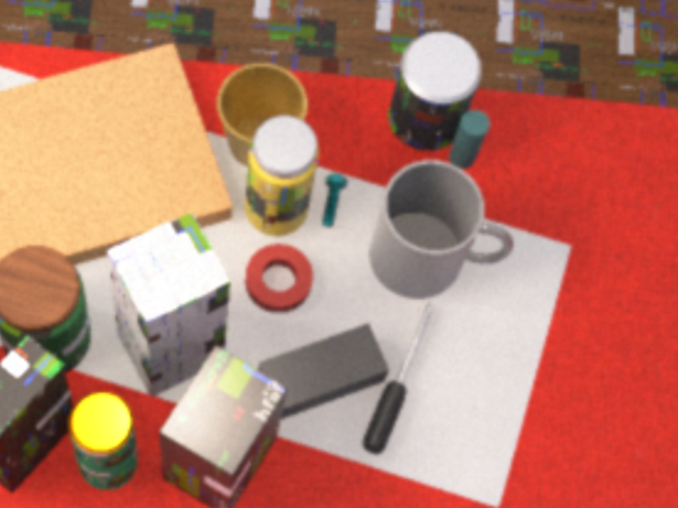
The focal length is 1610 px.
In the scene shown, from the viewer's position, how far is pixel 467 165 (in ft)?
5.130

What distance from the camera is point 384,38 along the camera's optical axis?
2356mm

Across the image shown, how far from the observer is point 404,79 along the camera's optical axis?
1483 mm

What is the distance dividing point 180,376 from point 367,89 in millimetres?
354

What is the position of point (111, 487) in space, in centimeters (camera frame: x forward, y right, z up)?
(140.7, -20.0, -20.6)

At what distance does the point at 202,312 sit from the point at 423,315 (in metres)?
0.262

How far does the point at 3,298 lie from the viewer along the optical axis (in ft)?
4.382

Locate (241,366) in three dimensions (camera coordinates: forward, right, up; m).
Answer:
(1.309, -0.079, -0.092)

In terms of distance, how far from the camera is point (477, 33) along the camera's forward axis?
237.3 centimetres

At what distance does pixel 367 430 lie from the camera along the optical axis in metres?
1.451

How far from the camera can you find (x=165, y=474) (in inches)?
55.30

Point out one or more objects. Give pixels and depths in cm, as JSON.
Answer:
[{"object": "jar", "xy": [281, 175], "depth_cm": 139.8}, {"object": "can", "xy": [104, 440], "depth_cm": 130.0}, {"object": "box", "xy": [18, 413], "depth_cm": 126.4}]

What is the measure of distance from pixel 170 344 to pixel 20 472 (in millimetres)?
181

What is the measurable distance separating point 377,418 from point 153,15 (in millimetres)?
1059

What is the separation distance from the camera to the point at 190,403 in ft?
4.245
